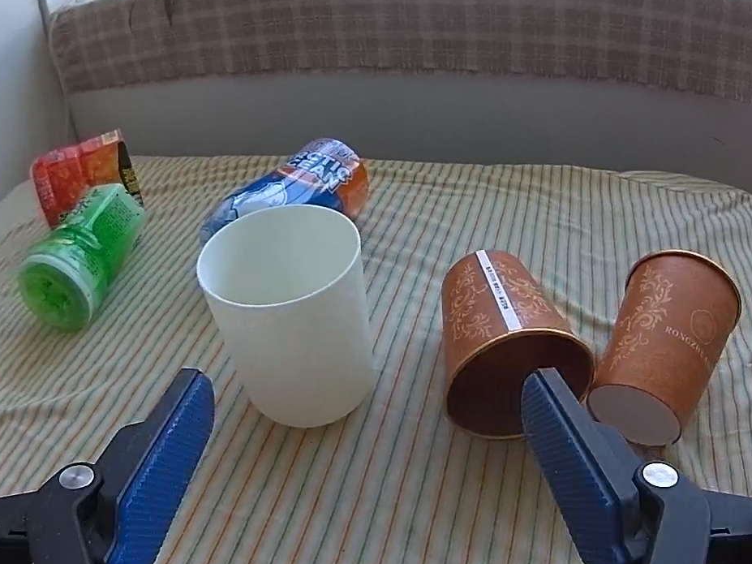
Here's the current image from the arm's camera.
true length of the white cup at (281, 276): 4.2 inches.
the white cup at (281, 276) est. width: 2.6 inches.
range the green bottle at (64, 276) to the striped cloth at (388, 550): 10.1 inches.
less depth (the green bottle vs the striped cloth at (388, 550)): The striped cloth.
